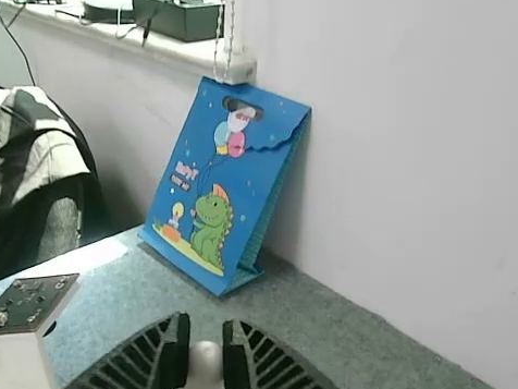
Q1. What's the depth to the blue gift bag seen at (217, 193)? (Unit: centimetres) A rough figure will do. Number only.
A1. 66

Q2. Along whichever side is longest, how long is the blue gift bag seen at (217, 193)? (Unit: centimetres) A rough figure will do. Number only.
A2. 27

